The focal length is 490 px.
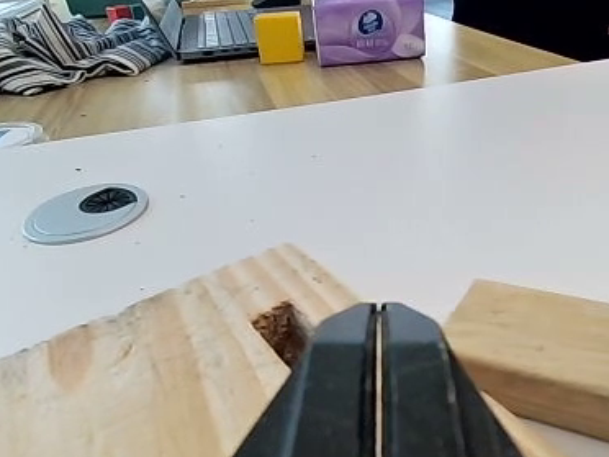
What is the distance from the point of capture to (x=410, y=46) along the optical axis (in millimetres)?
564

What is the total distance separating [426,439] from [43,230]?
0.251 m

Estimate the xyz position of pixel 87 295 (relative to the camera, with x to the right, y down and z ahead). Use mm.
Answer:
(-87, 28, 213)

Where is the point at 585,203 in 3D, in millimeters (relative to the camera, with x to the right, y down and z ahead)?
(136, -12, 229)

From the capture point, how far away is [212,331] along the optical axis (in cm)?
14.5

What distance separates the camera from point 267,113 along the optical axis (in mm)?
392

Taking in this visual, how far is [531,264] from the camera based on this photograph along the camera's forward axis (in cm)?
19.4

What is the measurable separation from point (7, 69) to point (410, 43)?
431mm

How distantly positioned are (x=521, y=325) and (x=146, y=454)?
0.104 meters

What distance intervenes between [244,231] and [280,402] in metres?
0.179

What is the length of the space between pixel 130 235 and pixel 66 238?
0.095 feet

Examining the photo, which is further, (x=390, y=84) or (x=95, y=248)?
(x=390, y=84)

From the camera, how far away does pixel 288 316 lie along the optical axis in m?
0.154

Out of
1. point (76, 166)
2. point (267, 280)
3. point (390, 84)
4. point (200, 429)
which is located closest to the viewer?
point (200, 429)

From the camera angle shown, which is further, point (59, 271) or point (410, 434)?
point (59, 271)

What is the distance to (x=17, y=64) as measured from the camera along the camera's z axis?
58.7cm

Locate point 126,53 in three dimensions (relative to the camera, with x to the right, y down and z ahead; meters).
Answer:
(-0.204, -0.202, 0.631)

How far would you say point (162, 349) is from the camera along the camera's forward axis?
0.141m

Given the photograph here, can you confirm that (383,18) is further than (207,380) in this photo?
Yes

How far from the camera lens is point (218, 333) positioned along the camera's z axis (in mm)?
144

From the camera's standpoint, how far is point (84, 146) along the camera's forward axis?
1.204 feet

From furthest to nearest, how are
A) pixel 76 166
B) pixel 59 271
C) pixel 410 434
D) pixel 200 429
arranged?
1. pixel 76 166
2. pixel 59 271
3. pixel 200 429
4. pixel 410 434

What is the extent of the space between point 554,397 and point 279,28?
0.566 meters
